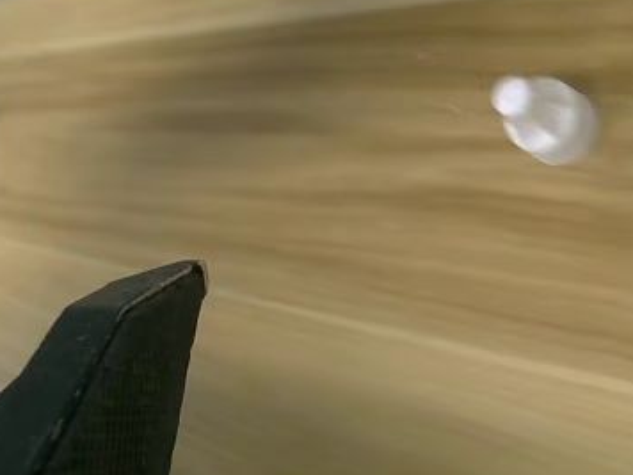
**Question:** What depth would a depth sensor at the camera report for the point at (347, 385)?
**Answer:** Depth: 28.3cm.

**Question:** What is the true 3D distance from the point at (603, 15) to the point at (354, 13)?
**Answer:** Around 11.7cm, point to point.

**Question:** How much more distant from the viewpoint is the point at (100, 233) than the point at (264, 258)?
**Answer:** Roughly 9.3cm farther from the camera.

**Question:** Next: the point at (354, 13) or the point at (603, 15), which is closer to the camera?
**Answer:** Closer: the point at (603, 15)

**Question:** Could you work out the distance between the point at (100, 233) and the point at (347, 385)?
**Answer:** Somewhere around 20.2cm.

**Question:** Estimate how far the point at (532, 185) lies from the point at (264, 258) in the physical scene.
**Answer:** ~13.4cm

